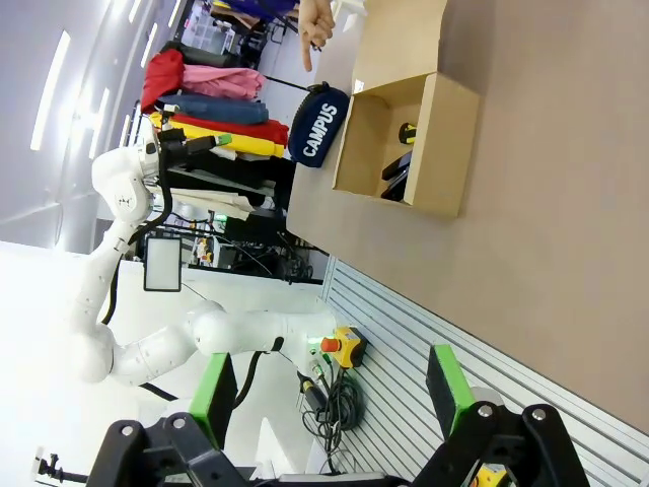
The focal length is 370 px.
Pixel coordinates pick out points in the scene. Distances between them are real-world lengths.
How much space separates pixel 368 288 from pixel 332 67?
2.046ft

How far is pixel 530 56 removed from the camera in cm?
37.2

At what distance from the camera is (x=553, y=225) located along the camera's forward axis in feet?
1.136

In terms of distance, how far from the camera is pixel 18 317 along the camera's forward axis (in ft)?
3.754

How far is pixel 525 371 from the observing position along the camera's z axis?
48.0 cm

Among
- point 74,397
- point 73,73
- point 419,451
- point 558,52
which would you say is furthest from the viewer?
point 73,73

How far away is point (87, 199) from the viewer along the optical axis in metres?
4.656

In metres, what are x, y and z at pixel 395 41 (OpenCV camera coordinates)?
(0.113, -0.334, 0.513)

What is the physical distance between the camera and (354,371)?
35.97 inches

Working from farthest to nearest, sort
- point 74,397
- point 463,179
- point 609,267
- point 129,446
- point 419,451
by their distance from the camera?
point 74,397
point 419,451
point 463,179
point 609,267
point 129,446

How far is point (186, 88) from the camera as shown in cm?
188.0

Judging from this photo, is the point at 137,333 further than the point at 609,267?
Yes

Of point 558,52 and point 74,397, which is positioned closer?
point 558,52

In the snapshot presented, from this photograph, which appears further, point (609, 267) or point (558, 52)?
point (558, 52)

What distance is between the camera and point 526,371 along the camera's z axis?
18.81 inches

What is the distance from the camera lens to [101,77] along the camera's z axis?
153.51 inches

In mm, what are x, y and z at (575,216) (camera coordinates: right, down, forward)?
(261, -36, 321)

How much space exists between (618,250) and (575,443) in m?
0.290

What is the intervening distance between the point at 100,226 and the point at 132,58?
3.007 meters

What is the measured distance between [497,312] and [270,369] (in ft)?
3.458

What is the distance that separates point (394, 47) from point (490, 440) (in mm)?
573

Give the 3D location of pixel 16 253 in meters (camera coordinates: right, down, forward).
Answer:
(-1.330, 0.011, 1.187)

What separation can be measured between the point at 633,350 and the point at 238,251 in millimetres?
3329
